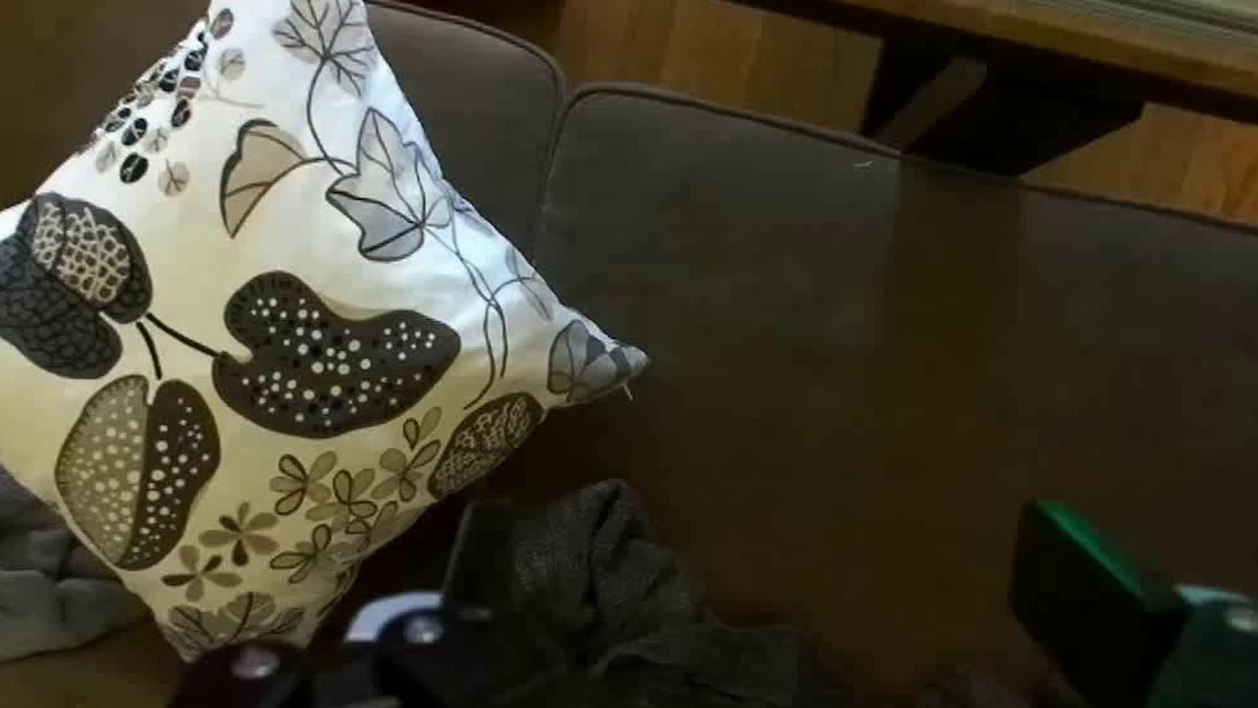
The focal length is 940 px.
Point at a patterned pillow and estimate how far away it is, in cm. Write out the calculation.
Location: (255, 345)
Edges: (29, 486), (439, 169)
Size in pixels = sqrt((439 - 29)^2 + (486 - 169)^2) = 518 px
Actual size: about 36.6 cm
Depth = focal length * actual size / size in pixels = 940 * 36.6 / 518 = 66.4 cm
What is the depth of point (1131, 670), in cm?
12.9
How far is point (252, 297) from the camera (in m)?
0.636
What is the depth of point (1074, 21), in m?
0.511
